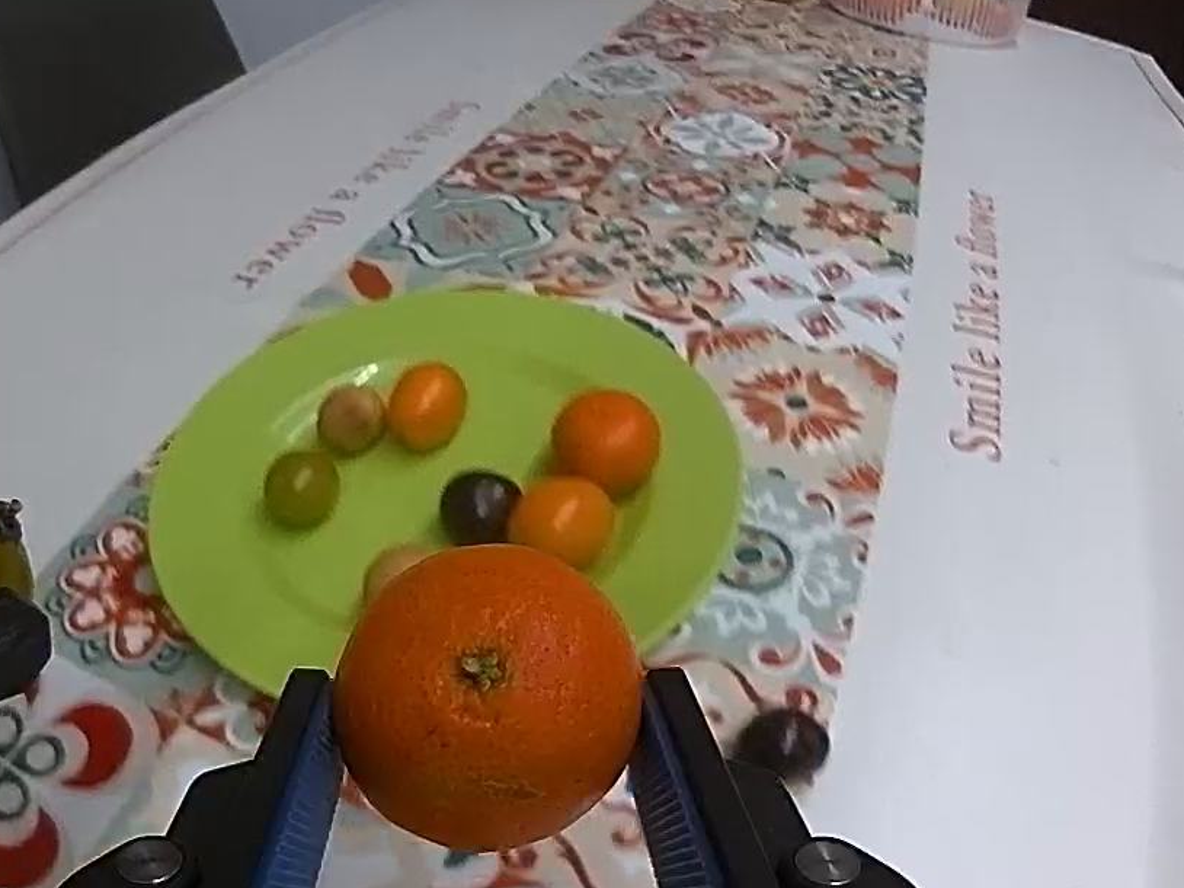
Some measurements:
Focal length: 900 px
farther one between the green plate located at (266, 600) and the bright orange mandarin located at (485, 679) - The green plate
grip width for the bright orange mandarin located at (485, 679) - 4 centimeters
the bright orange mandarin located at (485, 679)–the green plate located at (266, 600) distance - 20 centimeters
